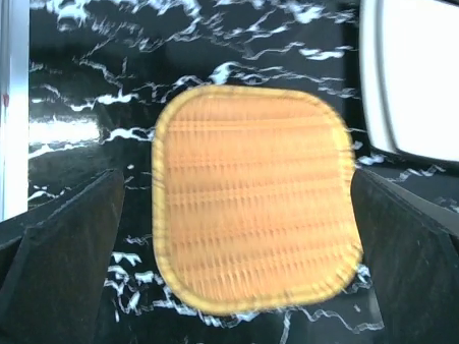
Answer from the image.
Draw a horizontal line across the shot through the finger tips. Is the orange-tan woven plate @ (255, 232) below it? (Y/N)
Y

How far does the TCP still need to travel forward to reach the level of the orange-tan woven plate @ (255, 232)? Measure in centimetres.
8.2 centimetres

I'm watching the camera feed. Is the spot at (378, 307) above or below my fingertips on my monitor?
below

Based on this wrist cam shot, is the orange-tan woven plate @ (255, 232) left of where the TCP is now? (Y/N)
N

